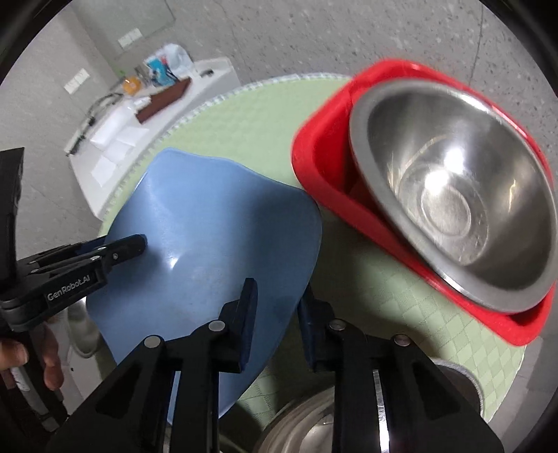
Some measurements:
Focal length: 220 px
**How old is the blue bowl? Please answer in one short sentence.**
I can't tell the bowl's age from a photo.

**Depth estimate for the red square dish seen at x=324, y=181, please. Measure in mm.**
101 mm

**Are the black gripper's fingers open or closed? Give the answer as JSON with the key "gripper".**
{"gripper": "open"}

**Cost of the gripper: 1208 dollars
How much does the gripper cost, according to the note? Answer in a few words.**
1208 dollars

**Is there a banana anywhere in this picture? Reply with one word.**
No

